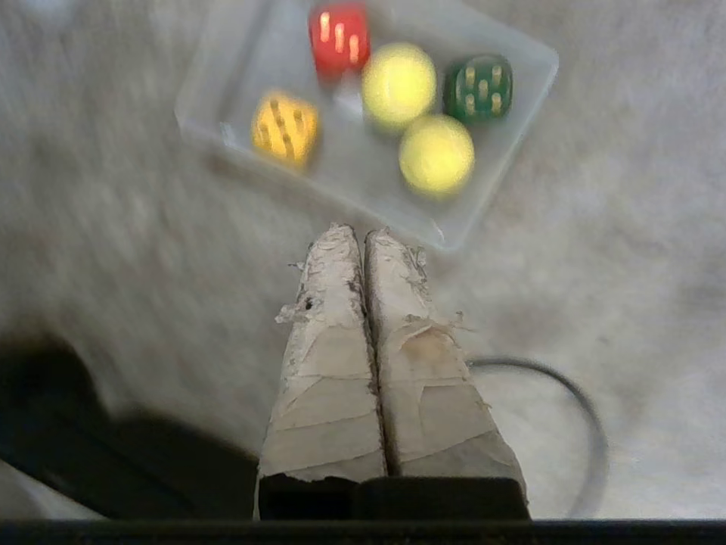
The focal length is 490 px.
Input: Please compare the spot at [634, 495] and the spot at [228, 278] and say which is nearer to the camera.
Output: the spot at [228, 278]
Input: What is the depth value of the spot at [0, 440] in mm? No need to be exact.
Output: ~275 mm
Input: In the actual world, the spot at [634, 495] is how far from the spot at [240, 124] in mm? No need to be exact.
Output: ~597 mm
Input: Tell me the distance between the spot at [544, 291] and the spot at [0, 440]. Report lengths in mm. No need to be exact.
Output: ~479 mm
